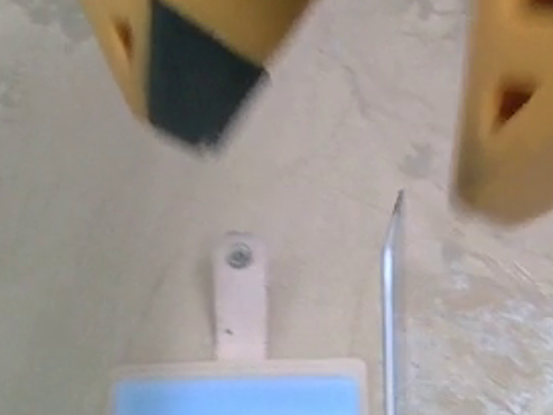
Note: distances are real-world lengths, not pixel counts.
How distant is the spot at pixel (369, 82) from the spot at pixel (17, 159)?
Straight line: 18.6 centimetres.
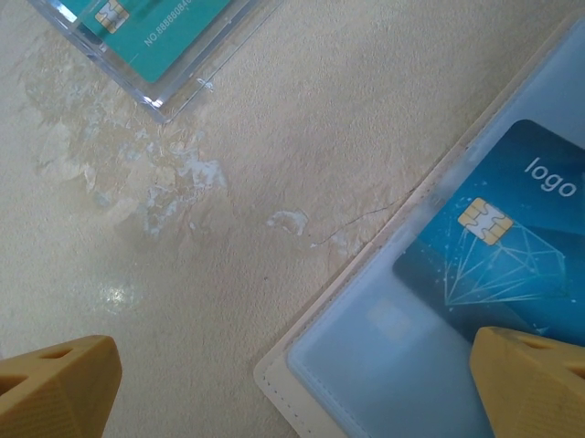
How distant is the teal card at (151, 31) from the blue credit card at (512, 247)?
Straight line: 15.6 centimetres.
